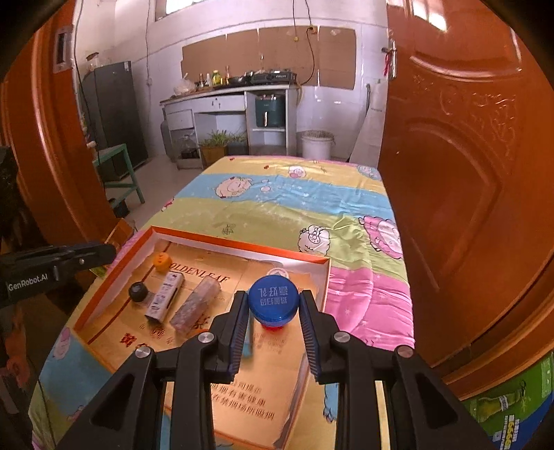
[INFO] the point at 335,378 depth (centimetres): 6.6
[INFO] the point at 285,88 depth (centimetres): 122.9
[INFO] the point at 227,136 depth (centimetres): 175.4
